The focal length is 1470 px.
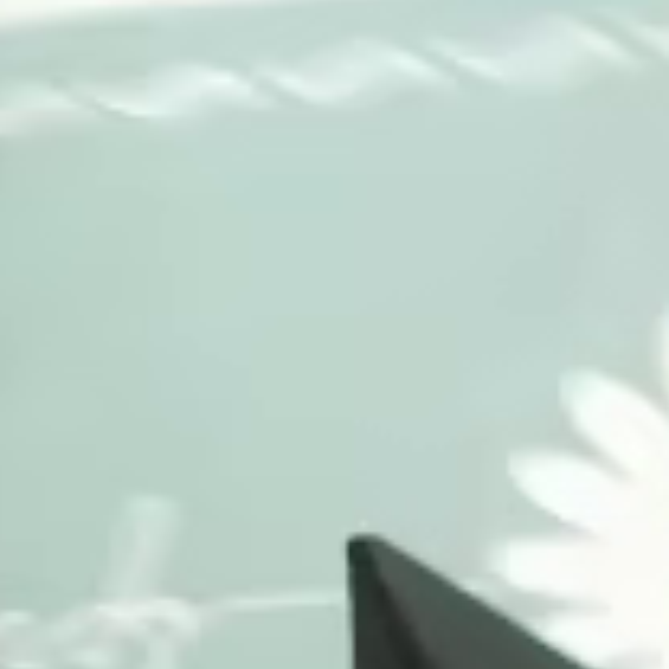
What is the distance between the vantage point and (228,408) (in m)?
0.329

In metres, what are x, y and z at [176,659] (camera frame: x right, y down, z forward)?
(-0.037, 0.077, 0.348)

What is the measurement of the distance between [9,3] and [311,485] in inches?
4.93

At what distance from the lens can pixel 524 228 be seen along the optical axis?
312 mm

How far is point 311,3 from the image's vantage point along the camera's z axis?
0.998 feet

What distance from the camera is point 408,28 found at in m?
0.304

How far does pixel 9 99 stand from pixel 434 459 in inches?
4.79

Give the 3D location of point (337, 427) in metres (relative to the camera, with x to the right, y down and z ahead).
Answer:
(0.001, 0.021, 0.328)

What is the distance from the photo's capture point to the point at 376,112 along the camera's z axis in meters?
0.309

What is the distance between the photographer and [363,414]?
326 mm

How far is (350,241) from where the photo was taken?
0.316 m

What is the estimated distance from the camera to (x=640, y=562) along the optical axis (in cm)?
33.1

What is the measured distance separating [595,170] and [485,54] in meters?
0.033

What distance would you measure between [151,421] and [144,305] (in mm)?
27

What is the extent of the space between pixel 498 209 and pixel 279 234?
0.046 m

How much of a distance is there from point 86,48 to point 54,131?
0.065ft

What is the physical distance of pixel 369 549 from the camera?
19.1 cm

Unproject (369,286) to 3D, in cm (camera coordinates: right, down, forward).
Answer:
(0.7, -1.0, 31.8)
